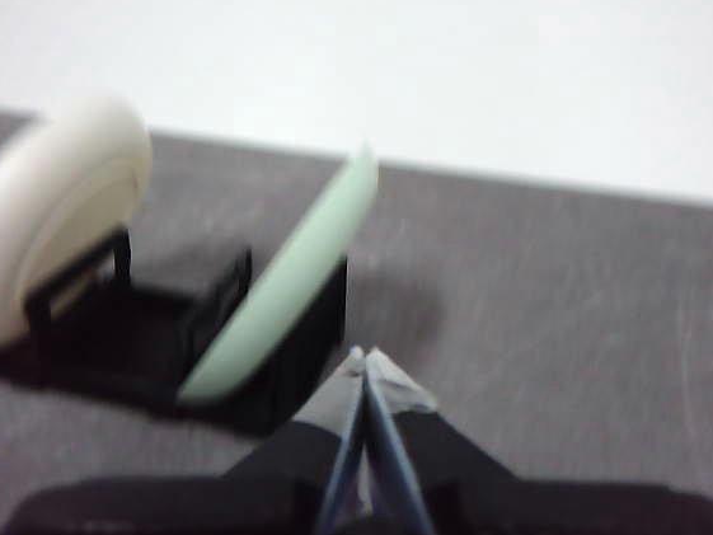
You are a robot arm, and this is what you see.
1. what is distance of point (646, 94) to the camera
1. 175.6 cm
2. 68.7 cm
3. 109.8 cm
2
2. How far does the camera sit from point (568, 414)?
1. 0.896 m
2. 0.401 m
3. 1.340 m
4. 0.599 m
2
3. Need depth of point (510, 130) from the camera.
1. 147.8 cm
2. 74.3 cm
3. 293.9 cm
2
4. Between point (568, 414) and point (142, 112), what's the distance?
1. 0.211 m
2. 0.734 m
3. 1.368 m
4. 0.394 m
2
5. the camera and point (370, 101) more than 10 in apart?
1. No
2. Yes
2
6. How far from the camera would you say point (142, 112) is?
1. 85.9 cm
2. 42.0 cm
1
